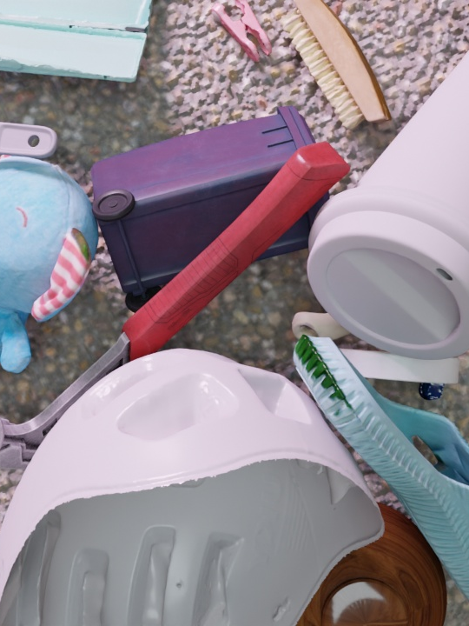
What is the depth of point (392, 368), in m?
0.569
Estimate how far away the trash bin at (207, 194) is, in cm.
57.5
